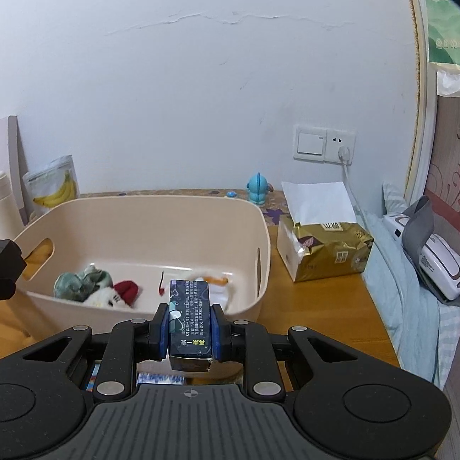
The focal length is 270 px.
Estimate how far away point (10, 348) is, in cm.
28.2
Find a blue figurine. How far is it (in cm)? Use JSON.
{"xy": [259, 188], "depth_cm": 57.0}
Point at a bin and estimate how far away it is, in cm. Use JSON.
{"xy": [157, 204], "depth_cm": 36.1}
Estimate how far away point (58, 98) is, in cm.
57.7
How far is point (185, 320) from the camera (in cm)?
12.0
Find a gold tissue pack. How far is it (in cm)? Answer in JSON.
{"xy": [324, 245], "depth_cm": 33.4}
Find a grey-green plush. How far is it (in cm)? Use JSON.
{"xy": [83, 281], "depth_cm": 31.1}
